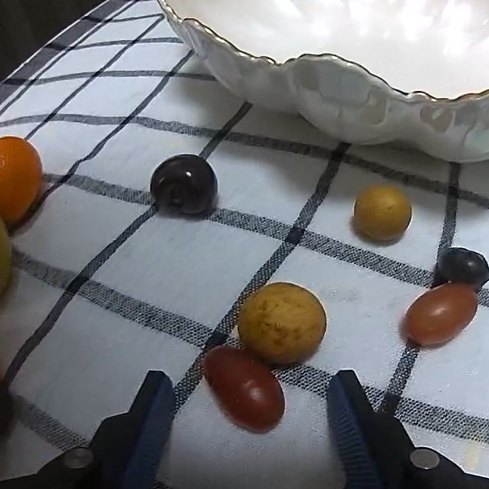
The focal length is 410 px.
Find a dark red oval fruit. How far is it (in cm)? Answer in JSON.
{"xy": [245, 389], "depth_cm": 11.7}
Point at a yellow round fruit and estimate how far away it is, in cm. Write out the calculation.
Pixel: (282, 320)
Endpoints: (244, 301), (319, 344)
Size in pixels = √((319 - 244)² + (344 - 301)²) = 86 px
True size ≈ 2.6 cm
Depth = focal length · true size / size in pixels = 410 · 2.6 / 86 = 12.4 cm
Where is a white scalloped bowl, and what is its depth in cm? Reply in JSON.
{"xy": [419, 48], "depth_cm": 24.6}
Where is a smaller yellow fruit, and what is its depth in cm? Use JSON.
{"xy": [382, 209], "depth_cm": 14.8}
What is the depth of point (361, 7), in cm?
27.6
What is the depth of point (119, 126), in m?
0.218
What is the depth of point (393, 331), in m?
0.136
